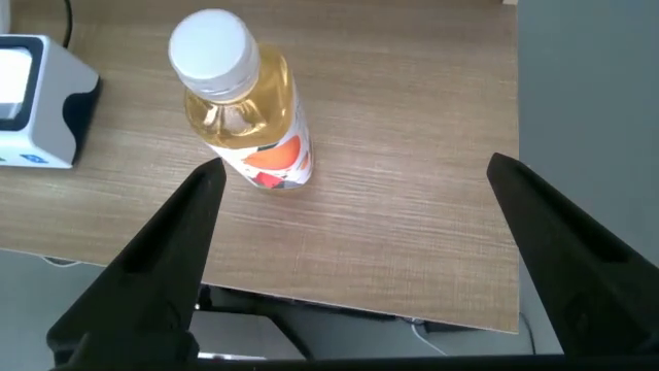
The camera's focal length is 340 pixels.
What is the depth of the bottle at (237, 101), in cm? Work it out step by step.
Actual span: about 6.4 cm
Endpoints: (187, 117), (293, 85)
Span in pixels = sqrt((293 - 187)^2 + (117 - 85)^2) = 111 px
Depth = focal length * actual span / span in pixels = 340 * 6.4 / 111 = 19.6 cm
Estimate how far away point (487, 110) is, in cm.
34.0
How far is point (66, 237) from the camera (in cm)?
32.7
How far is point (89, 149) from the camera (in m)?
0.35
